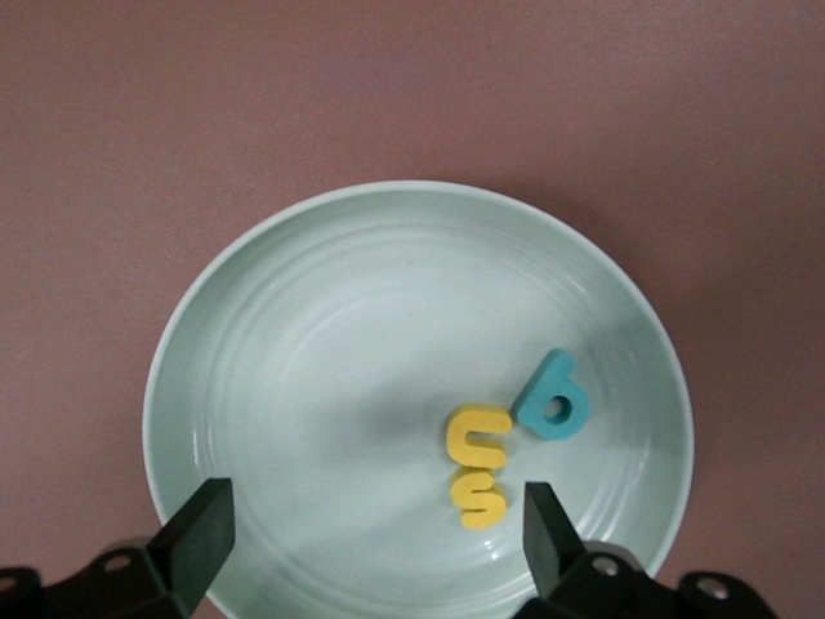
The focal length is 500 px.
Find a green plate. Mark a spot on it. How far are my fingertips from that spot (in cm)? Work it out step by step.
Where the fingertips would meet: pixel (382, 493), depth ≈ 16.4 cm
Green plate: pixel (321, 374), depth ≈ 19.9 cm
Forward = object depth - fingertip depth = 19.9 - 16.4 = 3.5 cm
Right of the fingertips ≈ -2.7 cm
Down from the fingertips ≈ -3.5 cm
Straight-line distance = √(forward² + right² + down²) = √(3.5² + (-2.7)² + (-3.5)²) = 5.6 cm
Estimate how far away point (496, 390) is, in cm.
19.6
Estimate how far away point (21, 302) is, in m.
0.207
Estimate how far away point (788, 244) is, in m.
0.180
